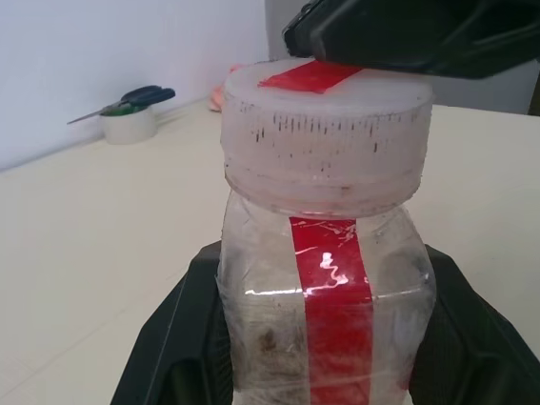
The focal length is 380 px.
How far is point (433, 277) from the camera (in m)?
0.066
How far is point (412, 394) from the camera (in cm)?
7.2
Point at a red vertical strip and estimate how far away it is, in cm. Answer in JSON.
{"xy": [333, 279], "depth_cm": 6.0}
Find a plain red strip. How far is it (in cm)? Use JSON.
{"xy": [323, 80], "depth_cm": 6.5}
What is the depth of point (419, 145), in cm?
6.1
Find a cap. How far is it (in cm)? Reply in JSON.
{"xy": [338, 153], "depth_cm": 5.7}
